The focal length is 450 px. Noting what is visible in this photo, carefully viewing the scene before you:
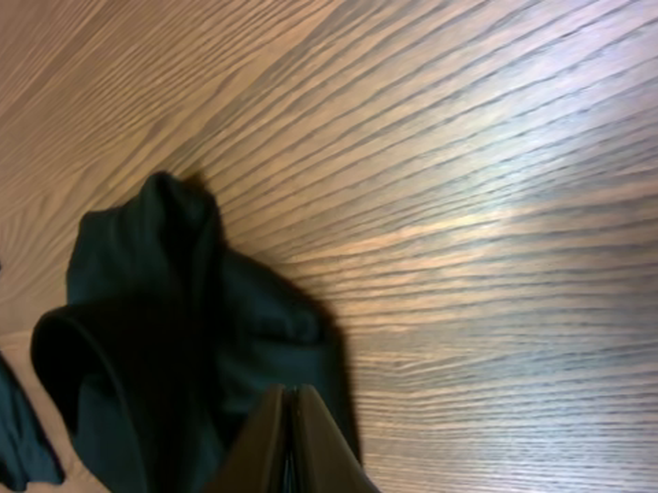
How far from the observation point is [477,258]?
0.224 m

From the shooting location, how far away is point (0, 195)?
0.446m

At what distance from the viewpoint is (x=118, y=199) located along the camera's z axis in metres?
0.348

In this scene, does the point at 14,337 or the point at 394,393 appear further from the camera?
the point at 14,337

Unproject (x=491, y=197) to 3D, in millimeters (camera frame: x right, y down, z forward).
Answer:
(75, -23, 214)

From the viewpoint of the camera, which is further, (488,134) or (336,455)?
(488,134)

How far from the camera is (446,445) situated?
25.7 centimetres

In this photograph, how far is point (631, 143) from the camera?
7.29 inches

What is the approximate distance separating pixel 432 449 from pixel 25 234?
0.438m

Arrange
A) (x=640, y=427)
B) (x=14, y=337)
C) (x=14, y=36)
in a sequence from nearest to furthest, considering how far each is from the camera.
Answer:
(x=640, y=427), (x=14, y=36), (x=14, y=337)

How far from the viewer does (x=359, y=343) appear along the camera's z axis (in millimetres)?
268

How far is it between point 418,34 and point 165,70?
174mm

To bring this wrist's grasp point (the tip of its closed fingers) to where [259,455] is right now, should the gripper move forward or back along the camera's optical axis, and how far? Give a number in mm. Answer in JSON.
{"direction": "back", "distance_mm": 32}

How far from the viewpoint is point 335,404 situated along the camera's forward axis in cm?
26.8

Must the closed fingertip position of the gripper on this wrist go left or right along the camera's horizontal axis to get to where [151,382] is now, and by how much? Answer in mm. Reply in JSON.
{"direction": "left", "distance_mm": 88}

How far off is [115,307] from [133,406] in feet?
0.188

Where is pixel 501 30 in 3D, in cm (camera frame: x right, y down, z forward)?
(7.3, -9.3, 19.6)

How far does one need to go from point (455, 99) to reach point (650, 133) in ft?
0.248

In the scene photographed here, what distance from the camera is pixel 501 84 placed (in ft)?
0.660

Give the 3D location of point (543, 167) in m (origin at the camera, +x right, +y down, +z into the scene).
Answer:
(0.093, -0.034, 0.201)

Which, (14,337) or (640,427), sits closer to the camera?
(640,427)

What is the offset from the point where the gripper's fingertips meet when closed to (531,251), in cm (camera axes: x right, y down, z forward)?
(10.1, -3.2, 11.7)

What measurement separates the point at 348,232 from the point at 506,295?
0.284ft

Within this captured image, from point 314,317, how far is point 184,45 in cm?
19.3

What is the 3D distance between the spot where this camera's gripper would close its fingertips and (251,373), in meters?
0.182

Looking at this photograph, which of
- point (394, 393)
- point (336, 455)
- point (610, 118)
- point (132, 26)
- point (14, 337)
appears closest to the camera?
point (336, 455)

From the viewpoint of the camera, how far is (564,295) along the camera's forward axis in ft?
0.689
